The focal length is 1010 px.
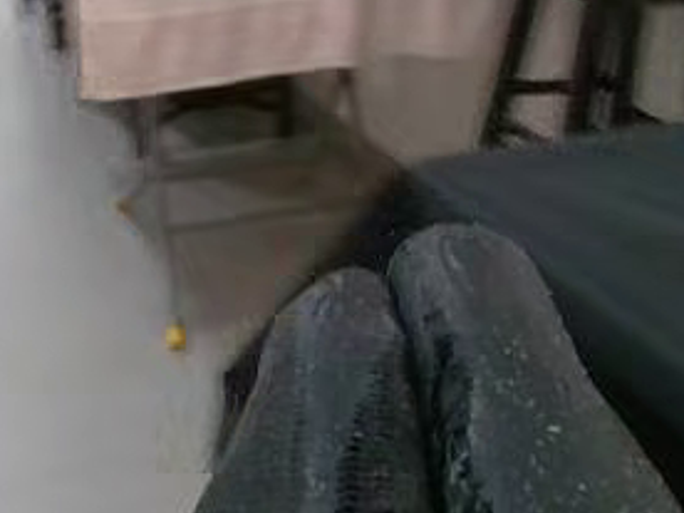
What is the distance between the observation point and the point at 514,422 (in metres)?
0.068

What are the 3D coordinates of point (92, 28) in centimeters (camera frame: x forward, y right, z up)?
(114.4, -27.6, 25.2)

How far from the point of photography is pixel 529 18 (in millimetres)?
1157

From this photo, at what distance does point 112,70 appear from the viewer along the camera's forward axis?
1174 millimetres

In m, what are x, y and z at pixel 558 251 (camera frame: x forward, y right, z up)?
(0.394, 0.080, 0.002)

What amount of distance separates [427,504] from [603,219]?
1.197 ft

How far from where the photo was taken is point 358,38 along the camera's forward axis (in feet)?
4.254

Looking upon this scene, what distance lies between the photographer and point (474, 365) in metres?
0.073

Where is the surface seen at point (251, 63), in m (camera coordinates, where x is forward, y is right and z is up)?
(1.247, -0.109, 0.232)

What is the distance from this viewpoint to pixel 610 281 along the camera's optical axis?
372 mm

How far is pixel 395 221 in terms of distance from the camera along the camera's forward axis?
45.0 centimetres

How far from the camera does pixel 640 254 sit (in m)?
0.391

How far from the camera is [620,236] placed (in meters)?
0.405
